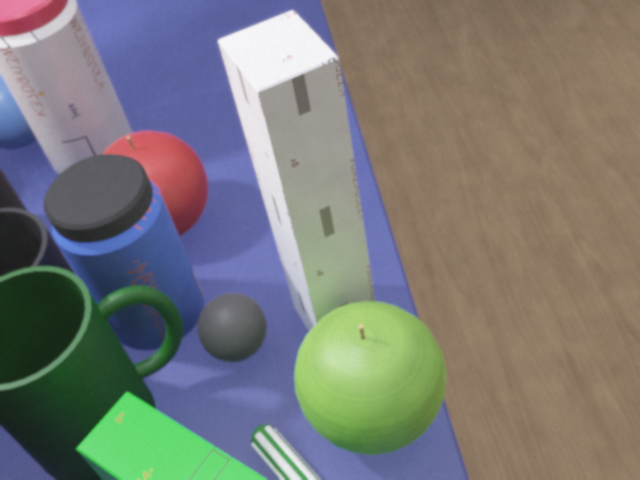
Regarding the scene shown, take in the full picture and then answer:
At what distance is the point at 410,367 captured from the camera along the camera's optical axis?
37.4 cm

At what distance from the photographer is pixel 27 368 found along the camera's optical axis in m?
0.442

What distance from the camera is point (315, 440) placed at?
1.411 ft

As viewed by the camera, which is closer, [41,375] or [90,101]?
[41,375]

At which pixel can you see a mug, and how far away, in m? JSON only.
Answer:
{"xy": [80, 374], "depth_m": 0.373}

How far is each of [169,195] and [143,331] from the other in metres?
0.094

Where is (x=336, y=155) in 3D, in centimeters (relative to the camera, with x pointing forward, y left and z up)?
(35.5, -0.8, 4.0)

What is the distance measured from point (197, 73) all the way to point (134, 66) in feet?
0.224

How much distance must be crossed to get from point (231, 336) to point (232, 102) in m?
0.273

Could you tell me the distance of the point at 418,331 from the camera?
1.283 ft

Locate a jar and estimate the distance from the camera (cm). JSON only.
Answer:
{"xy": [123, 243], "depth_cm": 41.1}

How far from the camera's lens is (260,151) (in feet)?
1.192

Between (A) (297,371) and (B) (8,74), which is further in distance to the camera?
(B) (8,74)

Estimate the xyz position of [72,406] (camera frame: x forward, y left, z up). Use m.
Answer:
(0.379, 0.125, -0.084)

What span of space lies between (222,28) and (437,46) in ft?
4.656

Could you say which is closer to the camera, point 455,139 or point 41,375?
point 41,375

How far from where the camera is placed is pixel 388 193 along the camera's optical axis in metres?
1.708

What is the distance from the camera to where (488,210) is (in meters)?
1.631

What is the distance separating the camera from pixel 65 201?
0.412 meters
